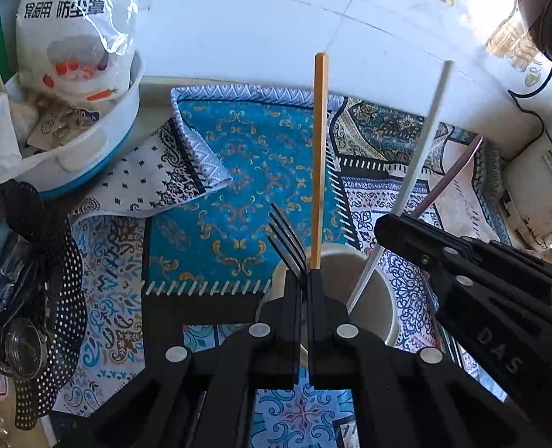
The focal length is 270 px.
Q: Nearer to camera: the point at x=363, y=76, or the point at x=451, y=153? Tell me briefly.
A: The point at x=363, y=76.
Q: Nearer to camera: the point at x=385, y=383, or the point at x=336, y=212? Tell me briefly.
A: The point at x=385, y=383.
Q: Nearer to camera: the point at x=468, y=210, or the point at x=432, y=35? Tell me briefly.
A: The point at x=432, y=35.
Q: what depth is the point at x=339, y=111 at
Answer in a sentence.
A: It's 0.352 m away.
